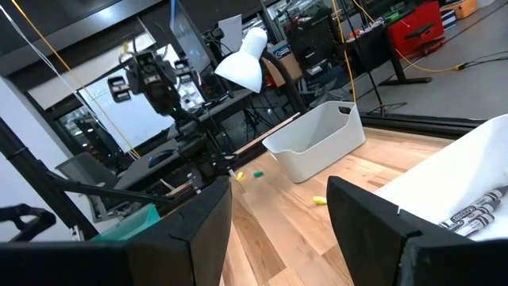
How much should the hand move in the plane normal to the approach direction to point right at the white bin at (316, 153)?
right: 9.9 centimetres and down: 13.8 centimetres

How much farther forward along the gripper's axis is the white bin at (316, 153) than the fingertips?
36.1 centimetres

